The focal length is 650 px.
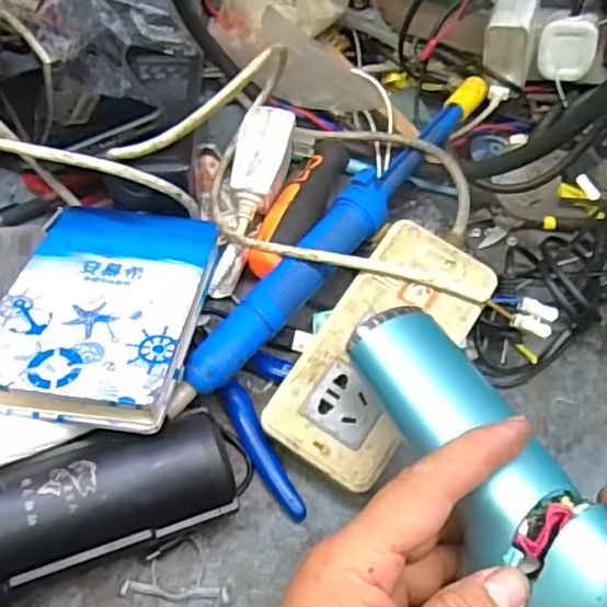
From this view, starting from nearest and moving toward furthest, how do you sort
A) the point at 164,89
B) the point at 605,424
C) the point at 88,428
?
the point at 88,428, the point at 605,424, the point at 164,89

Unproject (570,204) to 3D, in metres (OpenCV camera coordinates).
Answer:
(0.203, -0.075, 0.494)

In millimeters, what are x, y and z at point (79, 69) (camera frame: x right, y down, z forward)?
(-174, -181, 503)

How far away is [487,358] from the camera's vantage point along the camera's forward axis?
40.4 centimetres

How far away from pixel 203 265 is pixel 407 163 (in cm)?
16.0

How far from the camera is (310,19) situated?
469mm

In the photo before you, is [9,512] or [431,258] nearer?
[9,512]

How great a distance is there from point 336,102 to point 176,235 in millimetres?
166

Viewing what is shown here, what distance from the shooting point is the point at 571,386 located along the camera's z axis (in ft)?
1.338

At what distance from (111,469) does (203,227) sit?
16.0cm

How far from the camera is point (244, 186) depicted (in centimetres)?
41.3

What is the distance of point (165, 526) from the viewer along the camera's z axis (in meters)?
0.310

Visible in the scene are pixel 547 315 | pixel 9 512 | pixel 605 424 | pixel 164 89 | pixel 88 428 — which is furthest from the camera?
pixel 164 89

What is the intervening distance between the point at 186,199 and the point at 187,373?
108mm

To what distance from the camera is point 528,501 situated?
0.246 meters

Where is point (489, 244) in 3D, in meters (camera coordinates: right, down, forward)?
(0.131, -0.041, 0.459)

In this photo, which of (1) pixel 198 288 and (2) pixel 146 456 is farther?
(1) pixel 198 288

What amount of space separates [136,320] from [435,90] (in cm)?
32.1

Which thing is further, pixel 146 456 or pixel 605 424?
pixel 605 424

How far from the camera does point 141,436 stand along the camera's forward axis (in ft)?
1.024

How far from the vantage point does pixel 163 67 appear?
1.486ft

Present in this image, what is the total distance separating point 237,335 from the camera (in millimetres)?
353

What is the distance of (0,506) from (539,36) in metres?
0.472
